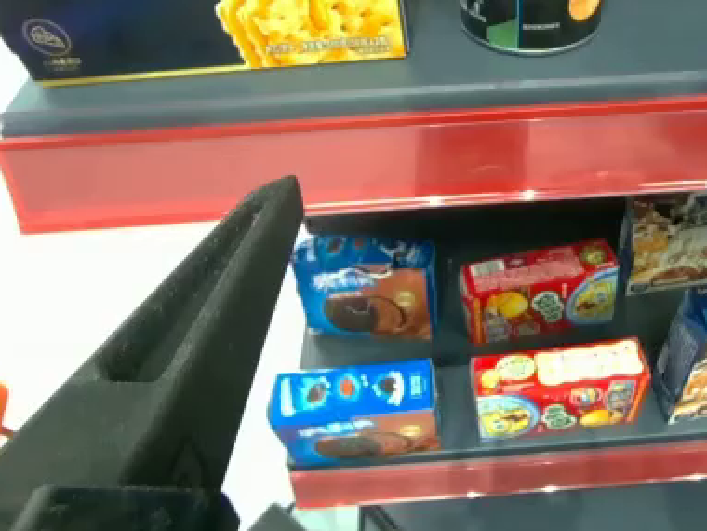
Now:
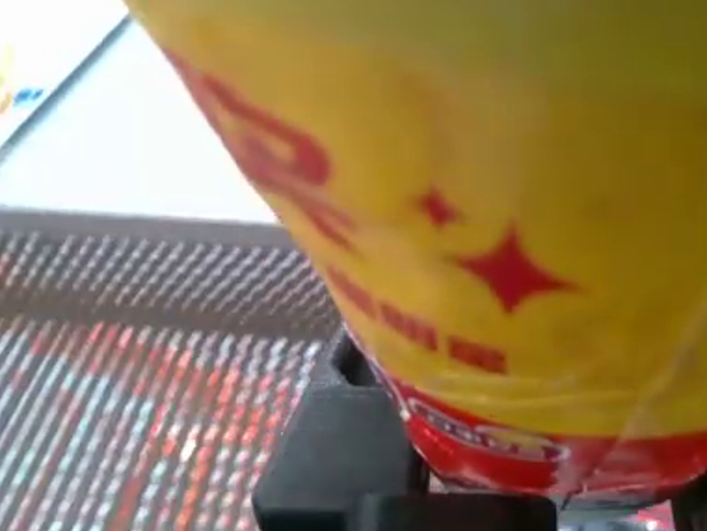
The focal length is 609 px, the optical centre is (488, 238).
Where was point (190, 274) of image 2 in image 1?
out of view
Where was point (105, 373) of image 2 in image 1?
out of view
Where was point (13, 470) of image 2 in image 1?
out of view
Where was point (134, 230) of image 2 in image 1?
out of view
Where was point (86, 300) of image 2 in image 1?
out of view
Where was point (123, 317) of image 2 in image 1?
out of view
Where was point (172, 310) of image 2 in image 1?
out of view
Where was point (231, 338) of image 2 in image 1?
out of view
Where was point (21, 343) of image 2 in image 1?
out of view
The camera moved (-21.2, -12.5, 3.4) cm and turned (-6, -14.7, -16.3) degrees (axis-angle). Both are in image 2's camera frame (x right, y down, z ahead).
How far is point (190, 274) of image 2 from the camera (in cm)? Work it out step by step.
Same point in image 1: out of view, so can't triangulate
Estimated depth ~ 34.6 cm
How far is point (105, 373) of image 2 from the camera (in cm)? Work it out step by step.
Same point in image 1: out of view, so can't triangulate
Estimated depth ~ 36.1 cm
